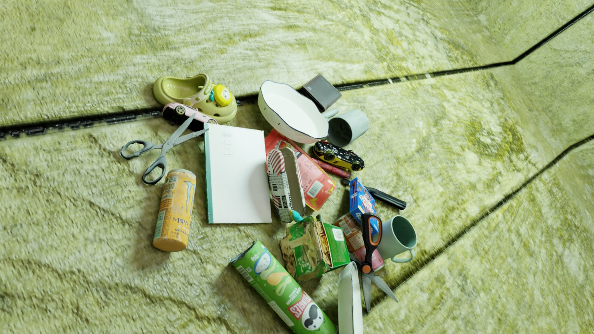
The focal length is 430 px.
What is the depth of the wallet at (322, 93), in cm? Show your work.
Edge pixels: (308, 81), (333, 104)
True size ≈ 9.8 cm
Size in pixels = √((333 − 308)² + (104 − 81)²) = 34 px
Distance = focal length × true size / size in pixels = 430 × 9.8 / 34 = 123.9 cm
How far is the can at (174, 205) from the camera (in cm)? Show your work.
Edge pixels: (184, 169), (168, 251)
True size ≈ 15.3 cm
Size in pixels = √((184 − 168)² + (251 − 169)²) = 84 px
Distance = focal length × true size / size in pixels = 430 × 15.3 / 84 = 78.3 cm
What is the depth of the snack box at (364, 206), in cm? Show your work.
Edge pixels: (355, 177), (373, 235)
True size ≈ 14.9 cm
Size in pixels = √((373 − 355)² + (235 − 177)²) = 61 px
Distance = focal length × true size / size in pixels = 430 × 14.9 / 61 = 105.0 cm
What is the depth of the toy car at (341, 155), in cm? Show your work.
Edge pixels: (312, 146), (364, 166)
True size ≈ 14.7 cm
Size in pixels = √((364 − 312)² + (166 − 146)²) = 56 px
Distance = focal length × true size / size in pixels = 430 × 14.7 / 56 = 112.9 cm
